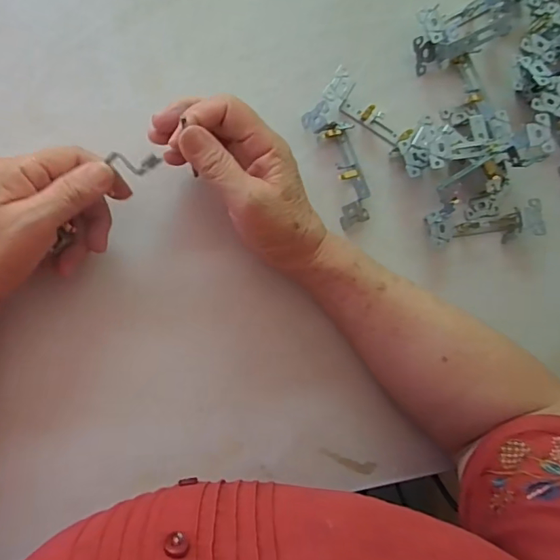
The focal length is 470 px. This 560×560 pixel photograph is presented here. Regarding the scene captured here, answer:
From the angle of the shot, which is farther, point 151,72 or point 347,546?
point 151,72

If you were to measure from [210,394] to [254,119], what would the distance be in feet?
0.715

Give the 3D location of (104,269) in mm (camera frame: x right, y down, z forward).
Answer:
(-135, -9, 351)

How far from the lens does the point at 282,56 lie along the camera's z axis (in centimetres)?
40.4

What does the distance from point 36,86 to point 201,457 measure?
0.335m

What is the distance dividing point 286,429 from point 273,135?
23.7cm

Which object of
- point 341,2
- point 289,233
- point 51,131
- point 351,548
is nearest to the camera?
point 351,548

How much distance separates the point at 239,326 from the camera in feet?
1.266

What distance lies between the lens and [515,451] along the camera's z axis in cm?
32.4

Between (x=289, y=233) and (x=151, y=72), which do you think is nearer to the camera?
(x=289, y=233)

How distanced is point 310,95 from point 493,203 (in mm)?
193

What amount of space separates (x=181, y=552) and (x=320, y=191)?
0.291 metres

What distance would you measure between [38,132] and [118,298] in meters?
0.155

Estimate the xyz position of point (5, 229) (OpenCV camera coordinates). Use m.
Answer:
(-0.171, -0.031, 0.280)

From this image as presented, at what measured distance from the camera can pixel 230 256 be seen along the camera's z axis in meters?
0.380

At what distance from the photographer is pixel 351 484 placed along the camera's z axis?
410 mm

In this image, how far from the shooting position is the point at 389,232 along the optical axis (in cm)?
41.8

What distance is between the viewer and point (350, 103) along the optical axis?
1.358 ft

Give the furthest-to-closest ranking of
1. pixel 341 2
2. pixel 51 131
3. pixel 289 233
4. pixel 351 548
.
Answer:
pixel 341 2, pixel 51 131, pixel 289 233, pixel 351 548

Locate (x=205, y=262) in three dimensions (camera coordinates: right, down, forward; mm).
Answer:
(-61, -15, 377)

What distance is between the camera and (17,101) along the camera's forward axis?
36.7cm

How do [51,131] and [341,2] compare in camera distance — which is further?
[341,2]

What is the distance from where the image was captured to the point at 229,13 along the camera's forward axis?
398 millimetres
